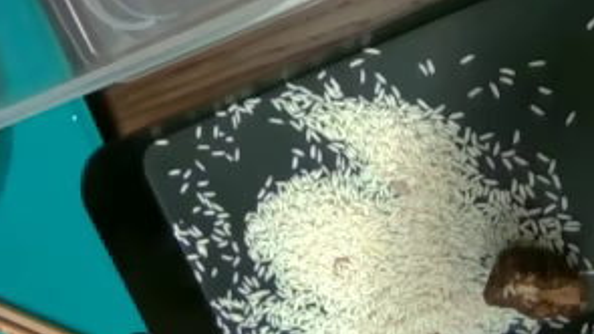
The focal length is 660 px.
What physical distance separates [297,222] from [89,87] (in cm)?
13.6

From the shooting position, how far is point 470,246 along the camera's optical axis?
29.9cm

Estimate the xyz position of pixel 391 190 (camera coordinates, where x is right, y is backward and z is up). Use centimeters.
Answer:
(4.4, -30.1, -1.0)

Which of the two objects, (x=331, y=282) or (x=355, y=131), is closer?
(x=355, y=131)

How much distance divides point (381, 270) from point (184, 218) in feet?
0.334

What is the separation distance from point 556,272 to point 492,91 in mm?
81

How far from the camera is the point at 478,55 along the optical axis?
275 millimetres

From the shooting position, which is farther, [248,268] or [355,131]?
[248,268]

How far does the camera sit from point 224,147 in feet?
1.038

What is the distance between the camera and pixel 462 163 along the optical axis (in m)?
0.289

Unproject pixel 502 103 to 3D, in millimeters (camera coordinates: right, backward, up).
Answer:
(88, -278, 27)

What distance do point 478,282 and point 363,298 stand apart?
5.5 centimetres

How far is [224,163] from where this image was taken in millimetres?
319

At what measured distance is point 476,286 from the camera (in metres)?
0.304

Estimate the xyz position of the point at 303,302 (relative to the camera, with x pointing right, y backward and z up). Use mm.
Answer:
(3, -329, -67)

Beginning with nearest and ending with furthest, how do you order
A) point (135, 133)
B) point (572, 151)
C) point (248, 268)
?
point (572, 151), point (135, 133), point (248, 268)

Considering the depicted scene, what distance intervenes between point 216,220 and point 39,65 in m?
0.118

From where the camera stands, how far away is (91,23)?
12.24 inches

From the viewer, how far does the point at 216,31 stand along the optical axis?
0.192 m

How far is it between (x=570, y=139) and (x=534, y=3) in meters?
0.060

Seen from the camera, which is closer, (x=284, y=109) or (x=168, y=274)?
(x=284, y=109)

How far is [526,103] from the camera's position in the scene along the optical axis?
0.903ft

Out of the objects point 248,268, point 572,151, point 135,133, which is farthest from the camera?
point 248,268
